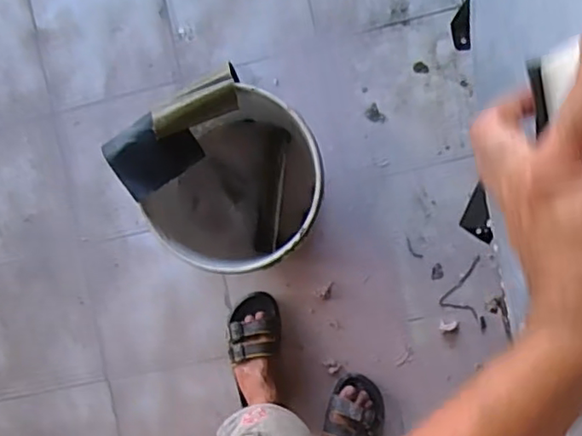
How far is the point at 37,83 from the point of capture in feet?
4.304

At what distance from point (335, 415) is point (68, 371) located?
1.881ft

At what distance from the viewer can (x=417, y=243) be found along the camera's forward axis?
1253 millimetres

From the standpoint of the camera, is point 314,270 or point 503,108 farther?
point 314,270

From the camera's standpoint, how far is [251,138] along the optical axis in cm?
114.3

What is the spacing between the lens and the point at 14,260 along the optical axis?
1276 millimetres

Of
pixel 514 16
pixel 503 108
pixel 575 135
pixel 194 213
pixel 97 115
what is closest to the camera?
pixel 575 135

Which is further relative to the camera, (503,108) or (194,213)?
(194,213)

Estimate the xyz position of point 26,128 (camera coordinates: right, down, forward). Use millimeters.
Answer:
(-583, -198, 1311)

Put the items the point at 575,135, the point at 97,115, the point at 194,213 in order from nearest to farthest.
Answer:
the point at 575,135
the point at 194,213
the point at 97,115

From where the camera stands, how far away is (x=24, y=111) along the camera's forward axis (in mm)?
1312

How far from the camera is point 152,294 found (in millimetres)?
1268

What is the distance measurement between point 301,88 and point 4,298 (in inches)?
30.65

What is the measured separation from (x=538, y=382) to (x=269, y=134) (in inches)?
35.02

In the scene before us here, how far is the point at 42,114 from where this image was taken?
1.307 meters

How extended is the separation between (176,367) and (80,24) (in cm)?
76.8

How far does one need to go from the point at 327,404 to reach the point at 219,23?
82.0 centimetres

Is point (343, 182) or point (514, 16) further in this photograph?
point (343, 182)

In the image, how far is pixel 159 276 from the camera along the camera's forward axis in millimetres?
1266

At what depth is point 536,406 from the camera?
29.1 centimetres

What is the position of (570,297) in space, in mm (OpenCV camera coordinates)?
(131, 38, 294)

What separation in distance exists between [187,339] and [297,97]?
0.555 meters

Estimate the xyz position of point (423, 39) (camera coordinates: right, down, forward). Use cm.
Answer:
(26.3, -35.6, 125.9)
